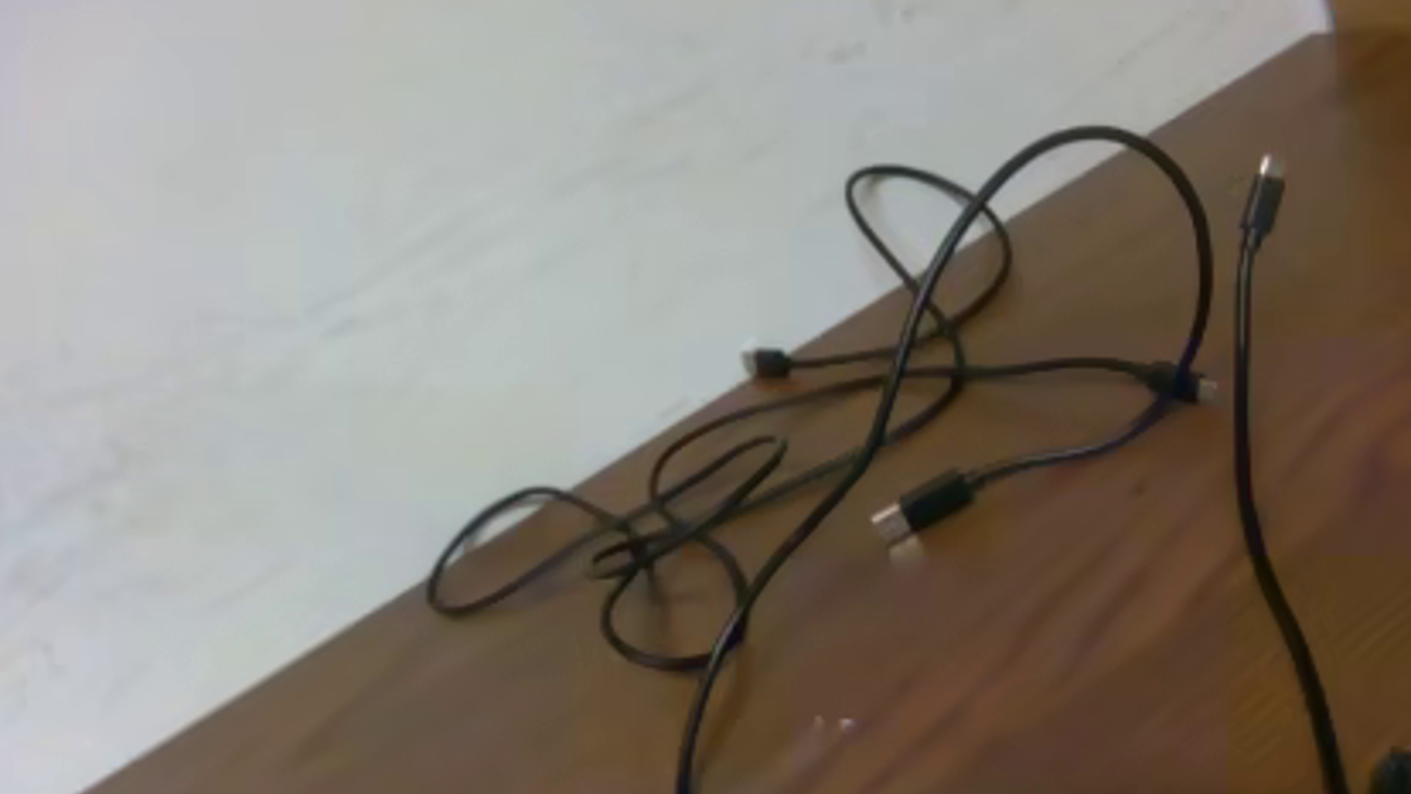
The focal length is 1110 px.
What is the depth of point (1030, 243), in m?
0.607
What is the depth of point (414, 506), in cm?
60.8
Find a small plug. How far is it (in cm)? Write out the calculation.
Location: (938, 499)
Endpoints: (876, 530), (970, 483)
Size in the image = sqrt((970 - 876)^2 + (530 - 483)^2) = 105 px
Actual size ≈ 4.2 cm
Distance from the camera = focal length * actual size / size in the image = 1110 * 4.2 / 105 = 44.4 cm
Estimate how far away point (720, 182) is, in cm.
59.4
